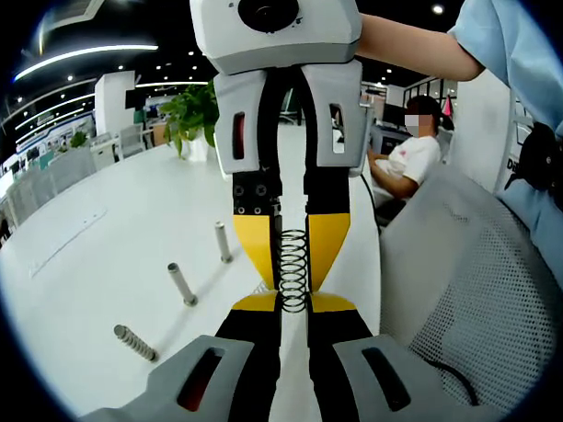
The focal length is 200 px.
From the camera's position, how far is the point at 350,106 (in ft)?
0.270

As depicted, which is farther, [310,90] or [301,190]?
[301,190]

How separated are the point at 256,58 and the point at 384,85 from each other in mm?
5836

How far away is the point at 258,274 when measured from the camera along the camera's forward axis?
0.755 feet

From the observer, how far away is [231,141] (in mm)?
97

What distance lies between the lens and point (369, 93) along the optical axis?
4209 millimetres

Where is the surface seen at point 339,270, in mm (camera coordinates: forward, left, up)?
(234, -74, -77)

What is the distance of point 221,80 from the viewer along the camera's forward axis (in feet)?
0.295

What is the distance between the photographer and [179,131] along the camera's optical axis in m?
0.567

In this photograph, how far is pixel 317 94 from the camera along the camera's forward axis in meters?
0.084

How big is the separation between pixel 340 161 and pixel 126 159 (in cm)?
115.2

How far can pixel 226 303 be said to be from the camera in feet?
0.621

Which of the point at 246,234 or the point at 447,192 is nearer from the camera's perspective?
the point at 246,234

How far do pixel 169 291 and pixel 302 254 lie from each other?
0.186m

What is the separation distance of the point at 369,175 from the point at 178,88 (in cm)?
633.1

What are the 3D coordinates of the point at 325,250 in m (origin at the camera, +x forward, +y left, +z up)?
(0.095, -0.022, -0.020)

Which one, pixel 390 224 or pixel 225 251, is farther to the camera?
pixel 390 224

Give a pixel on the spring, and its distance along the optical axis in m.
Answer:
(292,264), 0.108 m
